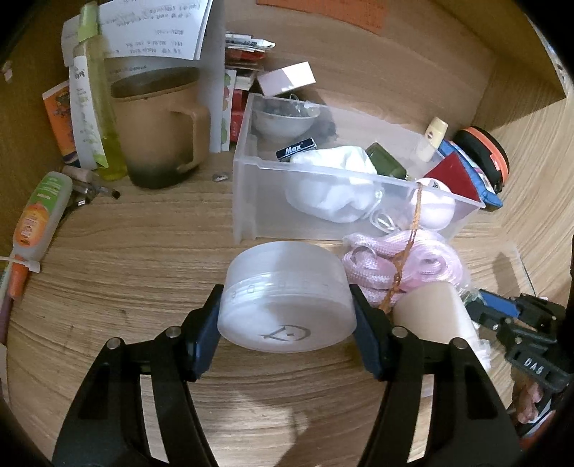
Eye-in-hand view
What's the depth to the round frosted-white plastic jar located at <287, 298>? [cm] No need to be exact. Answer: 8 centimeters or so.
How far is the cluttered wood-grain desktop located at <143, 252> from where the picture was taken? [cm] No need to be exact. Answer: The camera is 15 centimeters from the cluttered wood-grain desktop located at <143, 252>.
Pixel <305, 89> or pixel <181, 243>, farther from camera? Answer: That would be pixel <305, 89>.
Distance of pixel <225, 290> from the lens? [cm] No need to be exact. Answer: About 9 centimeters from the camera.
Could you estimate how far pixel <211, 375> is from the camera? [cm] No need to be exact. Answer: 11 centimeters or so.
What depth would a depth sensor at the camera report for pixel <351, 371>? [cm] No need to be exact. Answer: I'd say 12 centimeters.
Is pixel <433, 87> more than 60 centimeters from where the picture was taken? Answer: nope
